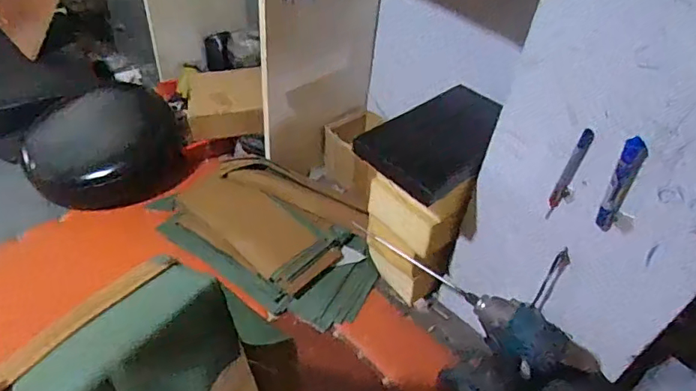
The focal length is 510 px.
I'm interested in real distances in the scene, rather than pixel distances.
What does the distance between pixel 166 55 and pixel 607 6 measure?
1.091 m

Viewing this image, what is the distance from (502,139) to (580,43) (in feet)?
0.575

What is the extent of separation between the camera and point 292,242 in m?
1.051

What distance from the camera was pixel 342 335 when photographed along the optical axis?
3.026ft

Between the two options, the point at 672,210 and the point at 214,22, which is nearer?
the point at 672,210

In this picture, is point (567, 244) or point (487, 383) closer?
point (567, 244)

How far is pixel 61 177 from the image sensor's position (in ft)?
3.617

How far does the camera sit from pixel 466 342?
0.917 m

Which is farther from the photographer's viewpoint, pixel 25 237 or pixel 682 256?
pixel 25 237

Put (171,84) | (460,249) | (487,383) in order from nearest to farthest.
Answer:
(487,383) < (460,249) < (171,84)

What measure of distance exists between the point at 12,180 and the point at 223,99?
1.618 feet

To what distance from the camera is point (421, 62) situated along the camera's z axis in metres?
1.023

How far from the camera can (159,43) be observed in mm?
1289

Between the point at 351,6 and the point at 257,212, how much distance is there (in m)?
0.461

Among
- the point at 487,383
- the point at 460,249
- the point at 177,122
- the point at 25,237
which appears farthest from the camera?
the point at 177,122

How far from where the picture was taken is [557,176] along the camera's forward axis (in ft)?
2.234

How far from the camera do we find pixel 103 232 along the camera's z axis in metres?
1.051

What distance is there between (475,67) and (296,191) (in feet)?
1.469

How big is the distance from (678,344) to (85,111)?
4.341 ft

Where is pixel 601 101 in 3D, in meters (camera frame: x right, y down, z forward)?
(0.299, -0.111, 0.598)

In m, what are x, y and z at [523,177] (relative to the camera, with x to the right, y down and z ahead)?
(0.251, -0.026, 0.724)

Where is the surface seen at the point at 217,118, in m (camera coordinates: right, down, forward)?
(-0.303, -0.178, 1.172)

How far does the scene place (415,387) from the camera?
83.9 cm
